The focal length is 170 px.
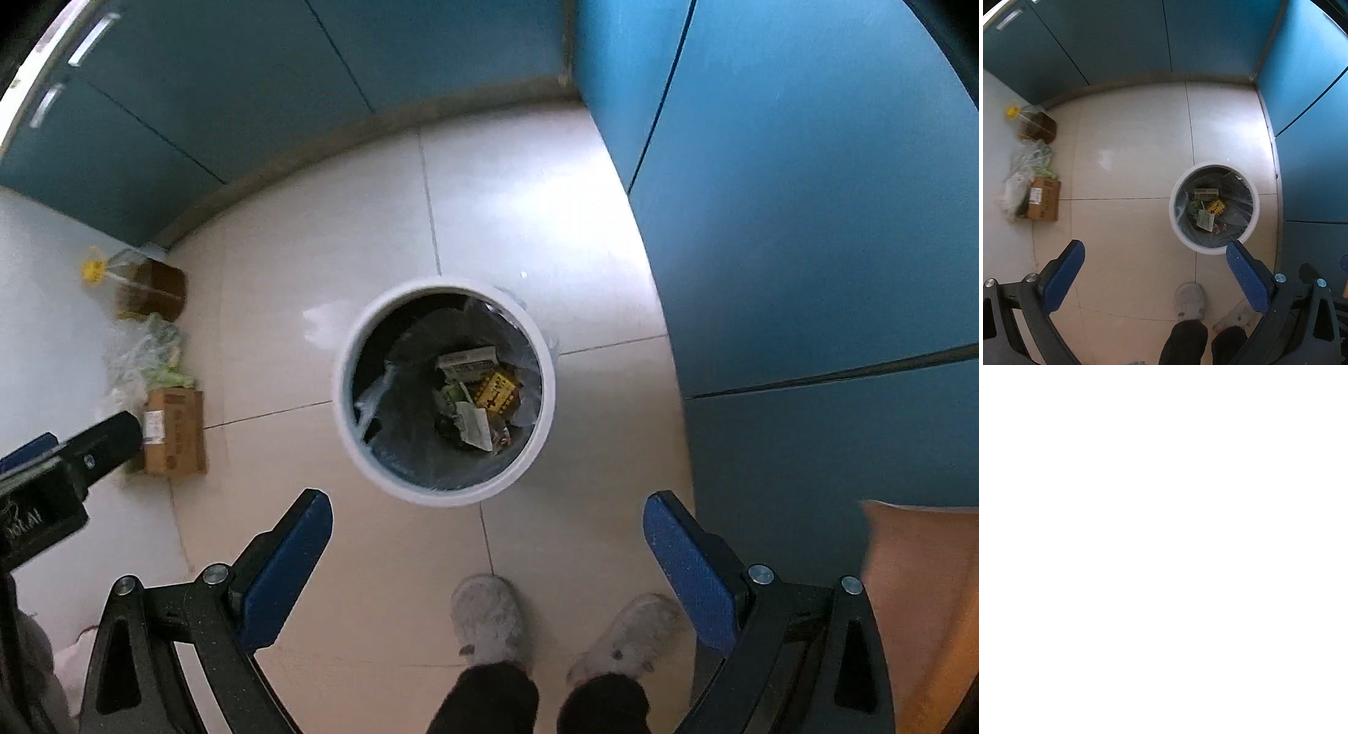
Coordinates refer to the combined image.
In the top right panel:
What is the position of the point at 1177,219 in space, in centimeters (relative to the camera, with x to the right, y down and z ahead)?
(3.3, 9.6, 44.3)

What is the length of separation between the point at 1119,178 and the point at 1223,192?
42.7cm

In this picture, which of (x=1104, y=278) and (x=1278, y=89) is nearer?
(x=1278, y=89)

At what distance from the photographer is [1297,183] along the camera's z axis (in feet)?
1.484

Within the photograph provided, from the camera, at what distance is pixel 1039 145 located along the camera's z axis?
654 millimetres

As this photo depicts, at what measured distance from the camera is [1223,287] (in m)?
0.609

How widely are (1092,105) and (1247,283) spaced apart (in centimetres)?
97.1

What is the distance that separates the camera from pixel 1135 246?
66.8 centimetres

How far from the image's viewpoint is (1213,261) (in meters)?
0.633

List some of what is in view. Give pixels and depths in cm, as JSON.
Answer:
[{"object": "floor", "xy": [1131, 135], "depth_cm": 75.2}, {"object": "grey kickboard", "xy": [1153, 80], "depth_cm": 74.2}]

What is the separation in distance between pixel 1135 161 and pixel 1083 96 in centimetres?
53.1

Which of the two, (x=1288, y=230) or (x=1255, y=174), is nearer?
(x=1288, y=230)

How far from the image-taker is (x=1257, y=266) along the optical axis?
0.255ft

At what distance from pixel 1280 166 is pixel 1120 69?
2.601ft

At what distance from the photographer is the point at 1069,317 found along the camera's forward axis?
618mm

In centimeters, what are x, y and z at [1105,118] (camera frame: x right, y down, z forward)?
(-29.4, -32.3, 77.9)

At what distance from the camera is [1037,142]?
0.642m

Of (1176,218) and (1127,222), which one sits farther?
(1127,222)
